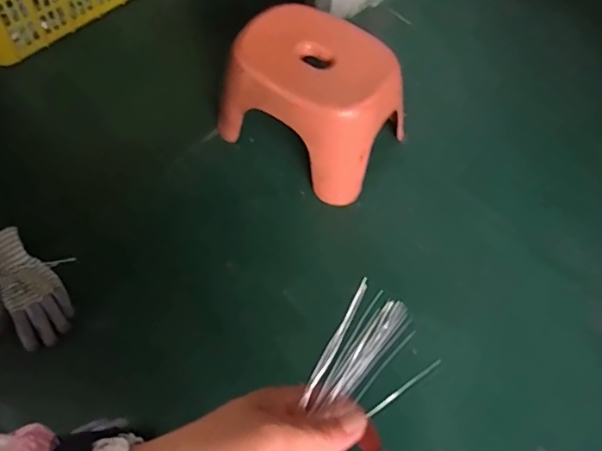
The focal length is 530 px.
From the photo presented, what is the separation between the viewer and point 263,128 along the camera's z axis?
0.966 m

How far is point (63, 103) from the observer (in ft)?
3.841

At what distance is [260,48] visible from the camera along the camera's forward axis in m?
0.839

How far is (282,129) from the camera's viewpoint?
962mm

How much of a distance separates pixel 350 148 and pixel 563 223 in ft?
1.247

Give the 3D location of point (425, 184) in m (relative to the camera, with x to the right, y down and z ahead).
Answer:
(0.224, -0.074, 0.948)

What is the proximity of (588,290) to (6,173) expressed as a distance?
1.203m

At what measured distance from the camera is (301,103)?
0.796 metres

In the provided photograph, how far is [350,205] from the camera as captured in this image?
3.040ft

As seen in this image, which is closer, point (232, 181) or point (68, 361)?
point (68, 361)

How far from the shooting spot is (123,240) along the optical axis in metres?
0.891

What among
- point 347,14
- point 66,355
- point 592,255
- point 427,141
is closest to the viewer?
point 66,355

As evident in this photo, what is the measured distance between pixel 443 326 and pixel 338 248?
0.215 m

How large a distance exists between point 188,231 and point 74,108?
0.503 m

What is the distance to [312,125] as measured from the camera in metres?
0.811

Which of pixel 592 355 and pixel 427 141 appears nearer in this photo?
pixel 592 355

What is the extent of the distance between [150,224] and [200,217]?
3.43 inches

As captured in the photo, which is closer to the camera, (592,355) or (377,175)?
(592,355)

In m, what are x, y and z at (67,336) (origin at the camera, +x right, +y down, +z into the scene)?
(-0.350, 0.167, 0.782)

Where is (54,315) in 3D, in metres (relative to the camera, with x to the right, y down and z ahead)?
(-0.376, 0.137, 0.795)

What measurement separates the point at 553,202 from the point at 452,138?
204mm

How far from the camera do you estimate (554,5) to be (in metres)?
1.189

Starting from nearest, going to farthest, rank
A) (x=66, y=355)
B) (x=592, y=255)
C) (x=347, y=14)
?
1. (x=66, y=355)
2. (x=592, y=255)
3. (x=347, y=14)
